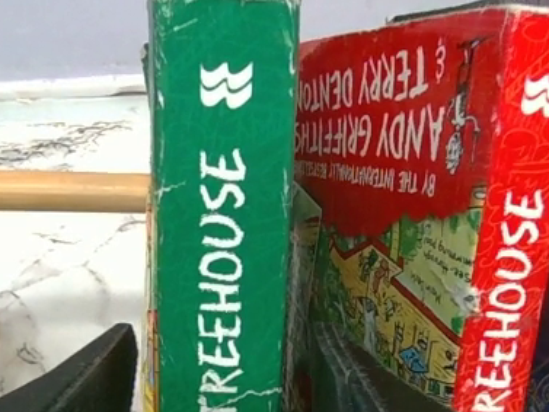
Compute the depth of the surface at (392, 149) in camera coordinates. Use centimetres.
About 12.5 centimetres
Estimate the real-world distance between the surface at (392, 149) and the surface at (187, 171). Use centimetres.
About 4.7 centimetres
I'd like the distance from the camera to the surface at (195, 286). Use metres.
About 0.099 metres
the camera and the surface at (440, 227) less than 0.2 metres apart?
Yes
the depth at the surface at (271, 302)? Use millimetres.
About 101 millimetres
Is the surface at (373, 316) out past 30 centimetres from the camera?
No
